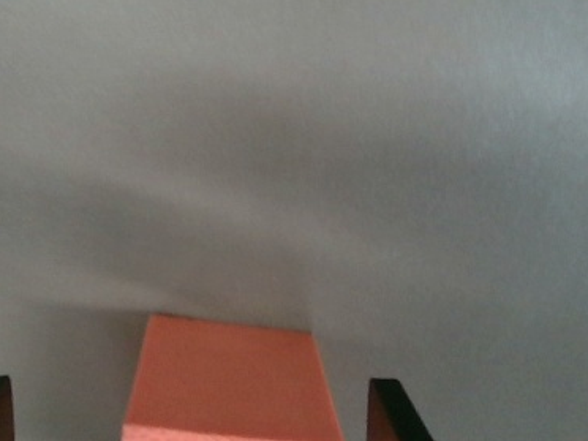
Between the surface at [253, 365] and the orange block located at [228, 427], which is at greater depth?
surface at [253, 365]

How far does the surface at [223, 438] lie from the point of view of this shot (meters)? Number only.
0.167

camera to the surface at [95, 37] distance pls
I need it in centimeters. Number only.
18.8

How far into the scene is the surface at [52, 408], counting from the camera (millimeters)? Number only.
230

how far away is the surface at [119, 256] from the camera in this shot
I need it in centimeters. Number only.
21.3

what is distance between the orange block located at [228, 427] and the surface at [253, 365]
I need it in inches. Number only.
1.3

